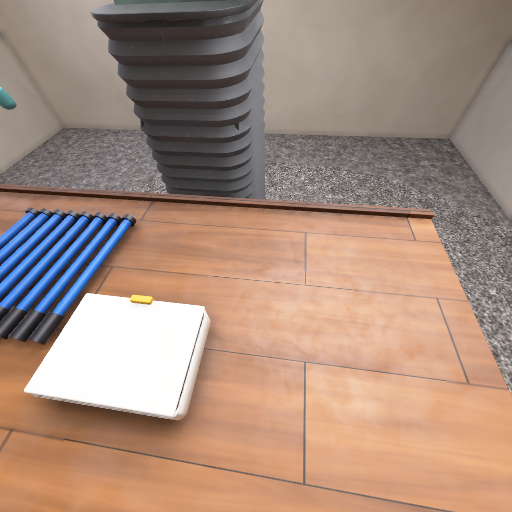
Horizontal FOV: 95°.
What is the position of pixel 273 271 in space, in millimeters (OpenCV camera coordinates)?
(30, 27, 404)

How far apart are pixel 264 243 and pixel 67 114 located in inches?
120.16

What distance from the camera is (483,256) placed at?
1.283m

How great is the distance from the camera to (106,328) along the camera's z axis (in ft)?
0.987

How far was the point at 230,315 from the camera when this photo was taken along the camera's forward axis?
0.358 metres

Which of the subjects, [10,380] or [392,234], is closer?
[10,380]

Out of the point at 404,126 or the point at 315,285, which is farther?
the point at 404,126

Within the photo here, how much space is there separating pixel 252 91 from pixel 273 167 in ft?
4.325

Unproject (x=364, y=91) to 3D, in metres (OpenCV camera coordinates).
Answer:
(0.875, -1.326, 1.871)

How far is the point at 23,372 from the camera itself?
0.318 meters

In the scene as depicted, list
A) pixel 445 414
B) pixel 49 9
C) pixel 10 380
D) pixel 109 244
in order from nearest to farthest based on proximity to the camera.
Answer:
pixel 445 414 → pixel 10 380 → pixel 109 244 → pixel 49 9

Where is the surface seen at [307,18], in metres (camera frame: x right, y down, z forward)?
(0.353, -1.627, 1.589)

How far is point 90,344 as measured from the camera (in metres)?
0.289

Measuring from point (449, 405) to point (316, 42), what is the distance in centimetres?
223.1

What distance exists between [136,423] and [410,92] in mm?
2555

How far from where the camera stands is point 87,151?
2143 millimetres

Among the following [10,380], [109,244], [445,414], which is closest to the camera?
[445,414]

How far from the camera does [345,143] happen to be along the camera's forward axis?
6.802 ft

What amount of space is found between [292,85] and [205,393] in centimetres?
227.9

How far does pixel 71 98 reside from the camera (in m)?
2.219

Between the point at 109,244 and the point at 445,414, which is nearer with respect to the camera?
the point at 445,414

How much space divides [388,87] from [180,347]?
2400 millimetres

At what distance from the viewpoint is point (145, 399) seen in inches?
9.88
